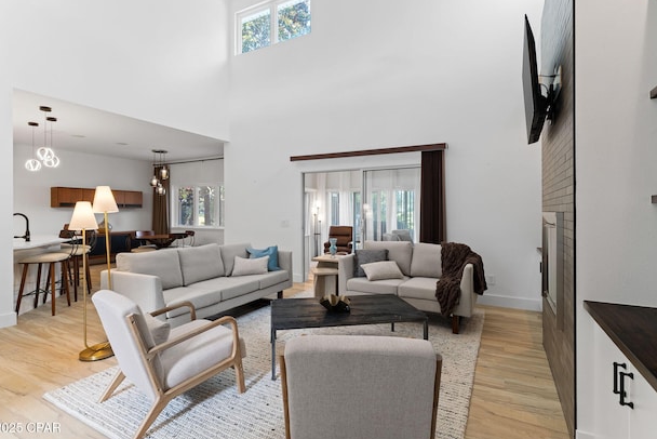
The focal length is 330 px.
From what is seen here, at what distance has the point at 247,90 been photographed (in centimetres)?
676

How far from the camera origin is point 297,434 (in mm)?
1350

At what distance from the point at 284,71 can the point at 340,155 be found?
216 centimetres

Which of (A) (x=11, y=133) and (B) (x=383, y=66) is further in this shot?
(B) (x=383, y=66)

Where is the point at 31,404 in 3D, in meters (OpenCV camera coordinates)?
(-2.04, 1.27, 2.26)

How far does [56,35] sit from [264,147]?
336cm

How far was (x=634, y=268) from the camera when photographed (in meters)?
1.64

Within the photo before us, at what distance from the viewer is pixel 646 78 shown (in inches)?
62.6

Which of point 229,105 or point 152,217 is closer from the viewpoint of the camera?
point 229,105

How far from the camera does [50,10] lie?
4.20 metres

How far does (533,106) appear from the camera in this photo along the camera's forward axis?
2.11 meters

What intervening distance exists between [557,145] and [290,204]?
466 centimetres

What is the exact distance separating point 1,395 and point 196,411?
1496 millimetres

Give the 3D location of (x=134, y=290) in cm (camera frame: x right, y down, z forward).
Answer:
(-196, 71, 332)

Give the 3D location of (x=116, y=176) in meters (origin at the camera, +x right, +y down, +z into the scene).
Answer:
(-5.75, -1.16, 8.89)

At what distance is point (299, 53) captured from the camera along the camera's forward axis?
20.3 ft

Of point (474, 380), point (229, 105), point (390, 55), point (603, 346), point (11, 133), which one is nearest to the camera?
point (603, 346)

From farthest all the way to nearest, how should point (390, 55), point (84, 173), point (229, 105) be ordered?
point (84, 173) → point (229, 105) → point (390, 55)

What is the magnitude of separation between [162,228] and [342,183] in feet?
18.0

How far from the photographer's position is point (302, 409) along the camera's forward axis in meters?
1.32

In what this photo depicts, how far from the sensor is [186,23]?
6043 mm

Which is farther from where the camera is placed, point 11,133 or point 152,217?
point 152,217

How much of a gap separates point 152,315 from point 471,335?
10.1 feet
